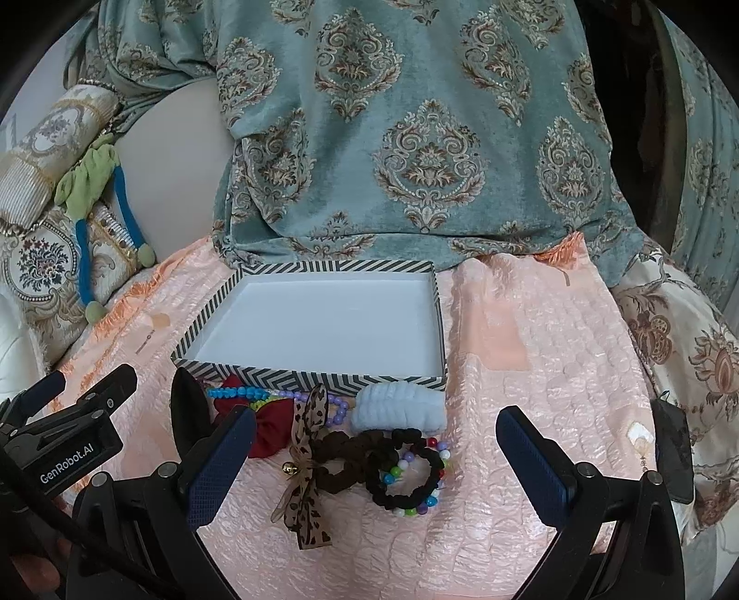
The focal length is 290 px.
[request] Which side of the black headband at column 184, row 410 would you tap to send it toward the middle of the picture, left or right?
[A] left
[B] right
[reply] [A] left
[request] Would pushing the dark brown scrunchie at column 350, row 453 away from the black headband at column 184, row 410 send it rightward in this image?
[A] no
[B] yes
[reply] [B] yes
